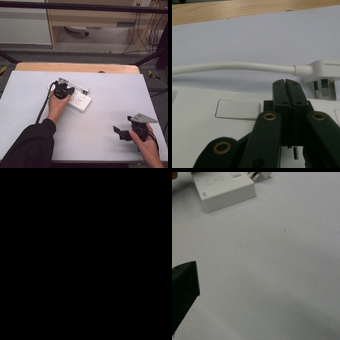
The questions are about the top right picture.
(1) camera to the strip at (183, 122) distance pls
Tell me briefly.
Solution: 9.7 centimeters from the camera.
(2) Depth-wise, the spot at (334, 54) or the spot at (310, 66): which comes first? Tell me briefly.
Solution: Looks like the spot at (310, 66).
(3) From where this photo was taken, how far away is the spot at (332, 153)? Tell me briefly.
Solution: The depth is 4.8 centimeters.
